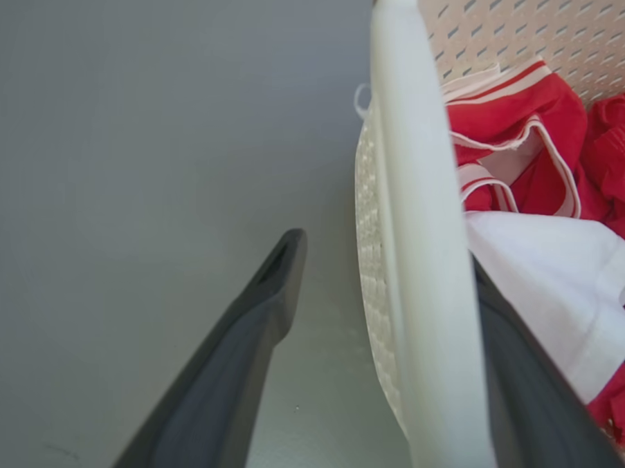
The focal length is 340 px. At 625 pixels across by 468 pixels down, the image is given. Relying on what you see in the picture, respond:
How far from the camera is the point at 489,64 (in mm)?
140

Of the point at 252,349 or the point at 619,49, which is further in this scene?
the point at 619,49

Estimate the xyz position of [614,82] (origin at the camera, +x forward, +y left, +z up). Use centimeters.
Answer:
(15.1, -15.7, 7.9)

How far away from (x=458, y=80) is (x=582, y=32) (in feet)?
0.186

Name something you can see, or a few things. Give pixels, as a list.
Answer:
- white loop handles (416, 260)

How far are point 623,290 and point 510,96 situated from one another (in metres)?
0.100

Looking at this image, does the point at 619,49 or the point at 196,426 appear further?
the point at 619,49

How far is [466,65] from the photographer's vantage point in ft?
0.454

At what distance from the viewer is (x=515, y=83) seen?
0.462 ft

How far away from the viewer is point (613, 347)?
114 mm

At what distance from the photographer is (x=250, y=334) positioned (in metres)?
0.075

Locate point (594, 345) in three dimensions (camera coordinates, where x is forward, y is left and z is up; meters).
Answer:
(0.116, -0.107, -0.043)

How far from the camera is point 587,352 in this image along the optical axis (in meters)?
0.116

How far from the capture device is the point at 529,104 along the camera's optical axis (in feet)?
0.461

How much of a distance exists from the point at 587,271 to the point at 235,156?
7.57 inches

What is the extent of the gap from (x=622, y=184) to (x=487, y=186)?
6.3 centimetres

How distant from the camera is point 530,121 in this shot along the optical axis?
0.459 feet
